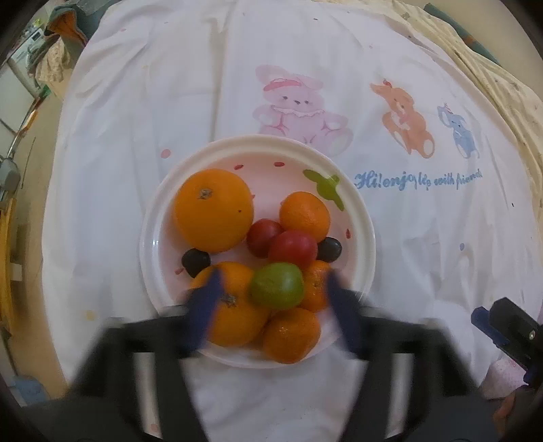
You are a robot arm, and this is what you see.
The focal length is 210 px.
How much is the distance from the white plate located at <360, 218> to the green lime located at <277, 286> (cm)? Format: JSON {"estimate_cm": 10.7}
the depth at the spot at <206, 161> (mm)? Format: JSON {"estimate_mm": 174}
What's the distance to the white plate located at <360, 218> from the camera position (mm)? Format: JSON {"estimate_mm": 177}
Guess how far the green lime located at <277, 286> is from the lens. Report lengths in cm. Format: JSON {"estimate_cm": 11.2}
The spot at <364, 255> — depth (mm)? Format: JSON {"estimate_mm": 169}
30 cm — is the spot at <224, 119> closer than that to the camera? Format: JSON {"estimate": true}
